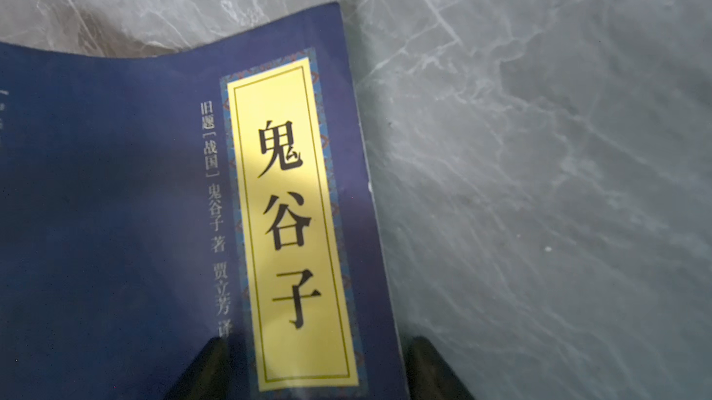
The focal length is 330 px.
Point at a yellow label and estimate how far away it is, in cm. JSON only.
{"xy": [303, 345], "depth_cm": 9.3}
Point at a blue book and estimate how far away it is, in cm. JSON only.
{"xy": [114, 211], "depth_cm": 10.2}
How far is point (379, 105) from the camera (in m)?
0.11
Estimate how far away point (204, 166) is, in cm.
11.0
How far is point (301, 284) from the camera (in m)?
0.10
